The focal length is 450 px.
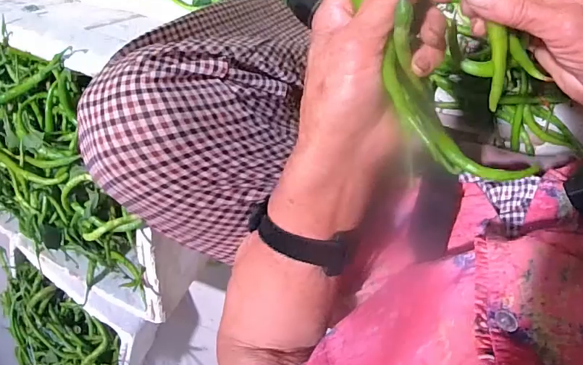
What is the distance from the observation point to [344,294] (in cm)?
40.1

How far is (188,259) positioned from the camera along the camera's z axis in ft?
2.453

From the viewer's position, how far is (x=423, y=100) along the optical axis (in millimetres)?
258

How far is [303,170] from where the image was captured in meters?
0.259

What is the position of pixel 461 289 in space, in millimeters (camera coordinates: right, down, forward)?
(98, 68, 250)

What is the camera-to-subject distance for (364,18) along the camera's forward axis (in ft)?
0.721

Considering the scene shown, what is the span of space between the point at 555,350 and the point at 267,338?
209 millimetres

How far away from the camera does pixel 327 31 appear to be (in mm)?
242

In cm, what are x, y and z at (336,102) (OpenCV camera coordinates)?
(2.4, -4.2, 23.3)

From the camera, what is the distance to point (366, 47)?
0.219m

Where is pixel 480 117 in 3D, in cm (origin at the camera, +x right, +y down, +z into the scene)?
(27.2, -9.0, 59.6)

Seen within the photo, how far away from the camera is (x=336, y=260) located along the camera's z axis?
0.301 meters

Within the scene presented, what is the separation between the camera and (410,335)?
24.5 centimetres
